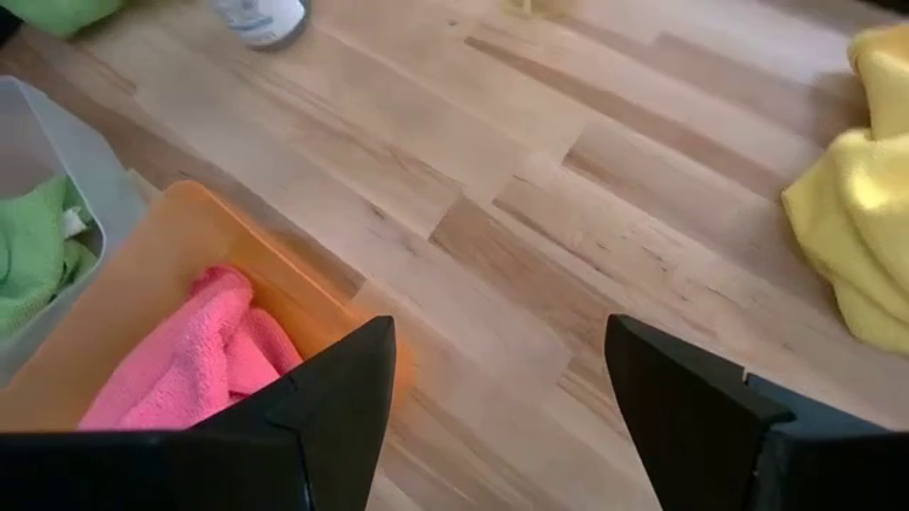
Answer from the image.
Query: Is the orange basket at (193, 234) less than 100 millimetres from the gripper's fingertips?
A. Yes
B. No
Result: B. No
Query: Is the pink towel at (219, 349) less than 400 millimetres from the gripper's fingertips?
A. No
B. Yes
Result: B. Yes
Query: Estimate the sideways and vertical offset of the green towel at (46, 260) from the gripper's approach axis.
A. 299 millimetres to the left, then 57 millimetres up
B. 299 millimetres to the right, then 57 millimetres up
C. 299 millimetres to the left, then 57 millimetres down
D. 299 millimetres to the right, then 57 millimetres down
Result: C. 299 millimetres to the left, then 57 millimetres down
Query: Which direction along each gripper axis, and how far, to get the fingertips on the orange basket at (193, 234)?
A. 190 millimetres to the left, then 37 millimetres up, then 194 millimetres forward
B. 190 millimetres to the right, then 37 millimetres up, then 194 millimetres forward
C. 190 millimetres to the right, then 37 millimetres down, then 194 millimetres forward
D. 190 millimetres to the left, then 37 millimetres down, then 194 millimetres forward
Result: D. 190 millimetres to the left, then 37 millimetres down, then 194 millimetres forward
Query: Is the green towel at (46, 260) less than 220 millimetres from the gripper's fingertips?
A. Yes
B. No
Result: B. No
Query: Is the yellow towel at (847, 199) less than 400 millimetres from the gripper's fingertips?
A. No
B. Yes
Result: B. Yes
